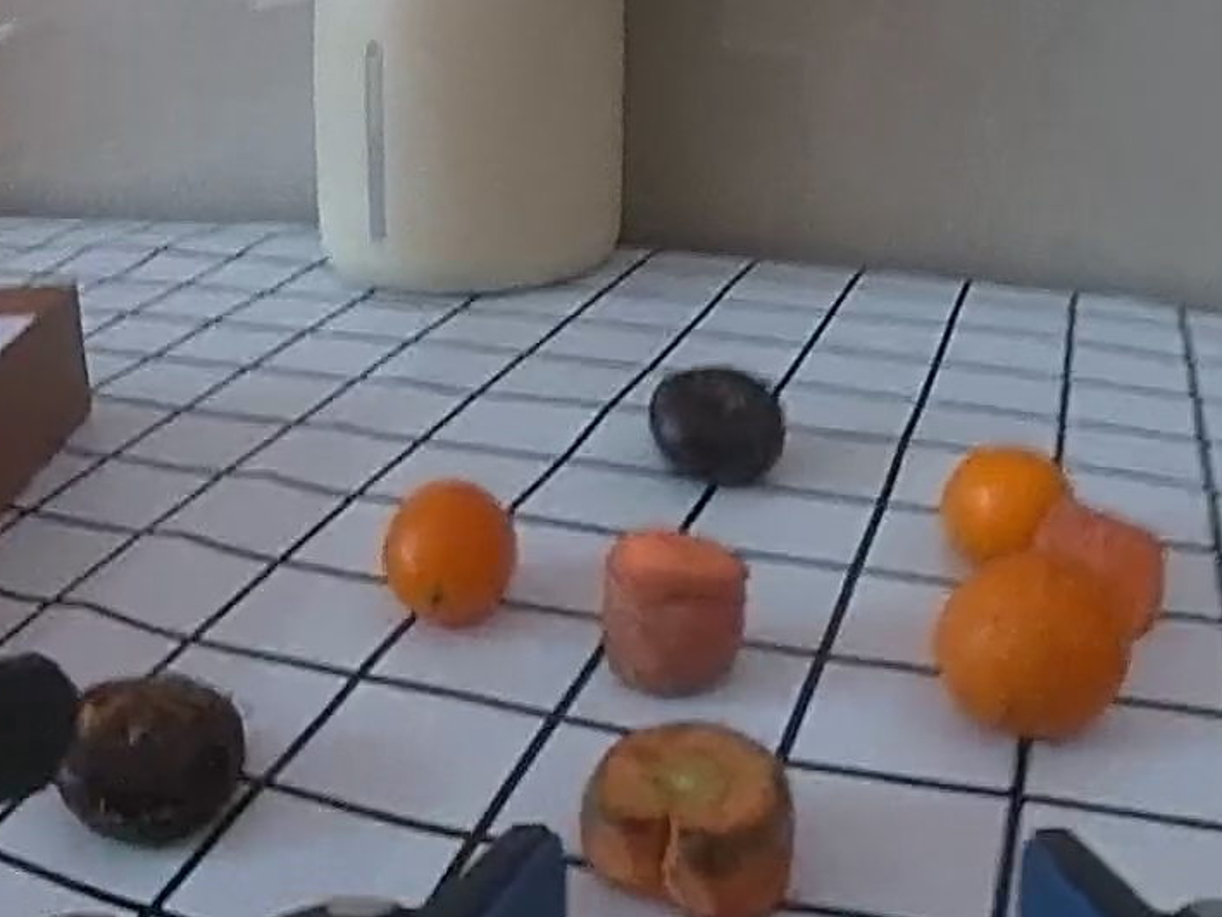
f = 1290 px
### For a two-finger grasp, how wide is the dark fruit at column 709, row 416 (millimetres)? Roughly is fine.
about 37mm

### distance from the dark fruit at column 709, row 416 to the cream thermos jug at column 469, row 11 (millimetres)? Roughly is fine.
about 221mm

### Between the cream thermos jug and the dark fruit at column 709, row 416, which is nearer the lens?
the dark fruit

